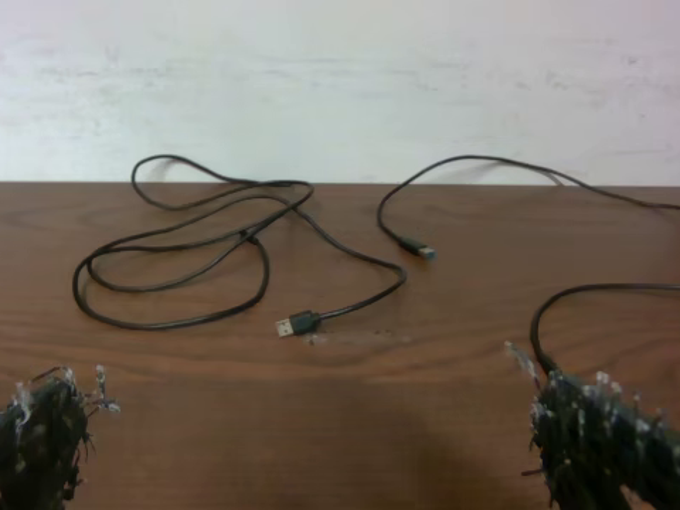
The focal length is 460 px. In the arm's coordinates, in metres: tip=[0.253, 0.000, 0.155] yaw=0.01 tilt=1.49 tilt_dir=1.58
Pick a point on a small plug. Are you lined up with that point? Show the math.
Small plug: at (303, 323)
Going straight down, the gripper lands: below the picture
Offset right in the picture ~ 0.002 m
Offset up in the picture ~ 0.218 m
Picture right, in the arm's axes = (cos(yaw), sin(yaw)) = (cos(0.01), sin(0.01)) = (1.000, 0.010)
Picture up, in the arm's axes = (-sin(yaw), cos(yaw)) = (-0.010, 1.000)
Move = offset right * picture right + offset up * picture up = 0.002 * (1.000, 0.010) + 0.218 * (-0.010, 1.000) = (0.000, 0.218) m
Target = tip + move = (0.253, 0.000) + (0.000, 0.218) = (0.253, 0.218) m
Length of the move = sqrt(0.000**2 + 0.218**2) = 0.218 m
Lined up (within 0.02 m)? 0.218 >= 0.02, so no
